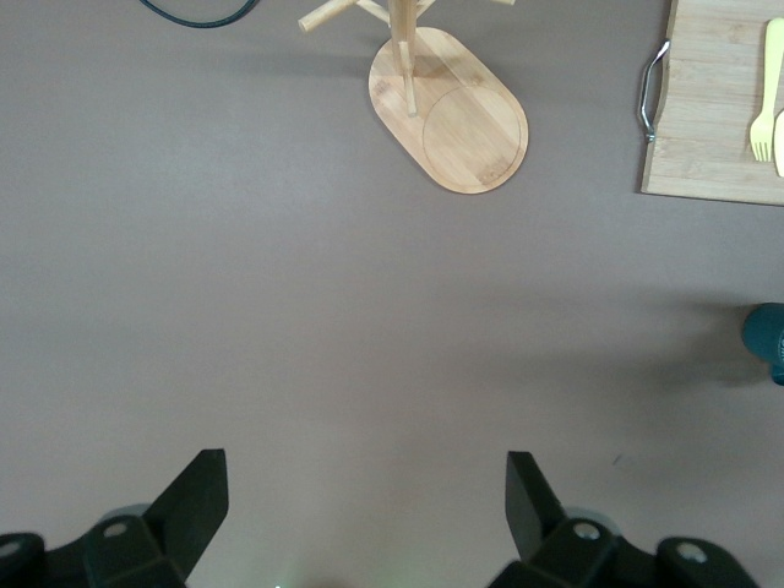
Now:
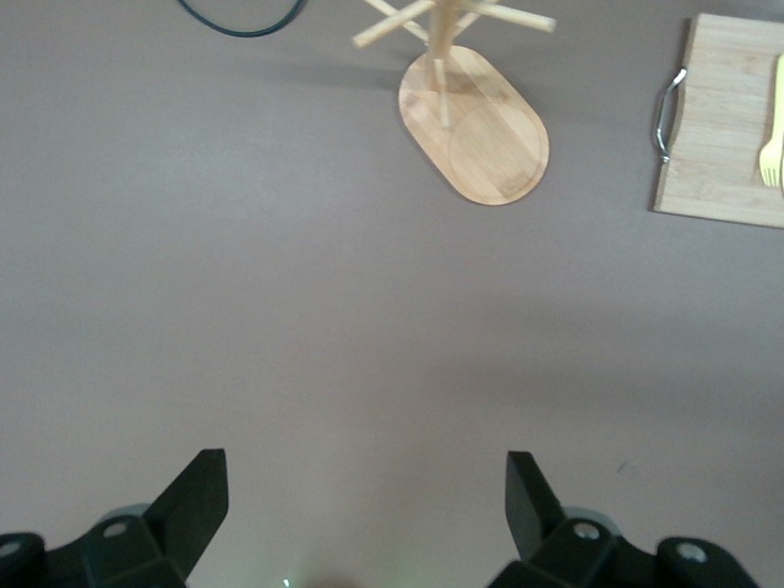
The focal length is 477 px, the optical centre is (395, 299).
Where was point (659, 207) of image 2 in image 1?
[646, 188]
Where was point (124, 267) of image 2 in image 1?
[93, 275]
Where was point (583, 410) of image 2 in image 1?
[575, 403]
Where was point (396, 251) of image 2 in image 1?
[373, 246]
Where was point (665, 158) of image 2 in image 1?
[651, 137]
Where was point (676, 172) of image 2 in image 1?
[663, 150]
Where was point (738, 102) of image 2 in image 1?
[725, 73]
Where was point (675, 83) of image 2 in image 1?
[659, 57]
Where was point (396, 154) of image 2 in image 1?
[368, 145]
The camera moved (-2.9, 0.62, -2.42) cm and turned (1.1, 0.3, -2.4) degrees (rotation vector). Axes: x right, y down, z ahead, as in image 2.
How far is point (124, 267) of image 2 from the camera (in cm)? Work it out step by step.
Match in image 1: (93, 275)
Lens distortion: small
With the camera's turn undone = (93, 275) rotated by (-1.1, -0.3, 2.4) degrees = (91, 271)
Parallax in x = 91 - 124 = -33 px
Pixels from centre = 91 - 395 = -304 px
Depth = (focal length * move right - pixels from centre * move ahead) / parallax = (477 * (-2.9) - (-304) * (-2.42)) / (-33) = (-1383.3 - 735.68) / (-33) = -2118.98 / (-33) = 64.2 cm
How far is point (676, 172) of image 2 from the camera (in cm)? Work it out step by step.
Match in image 1: (663, 150)
Lens distortion: small
With the camera's turn undone = (663, 150) rotated by (-1.1, -0.3, 2.4) degrees = (664, 172)
Parallax in x = 664 - 676 = -12 px
Pixels from centre = 664 - 395 = 269 px
Depth = (focal length * move right - pixels from centre * move ahead) / parallax = (477 * (-2.9) - 269 * (-2.42)) / (-12) = (-1383.3 - (-650.98)) / (-12) = -732.32 / (-12) = 61.0 cm
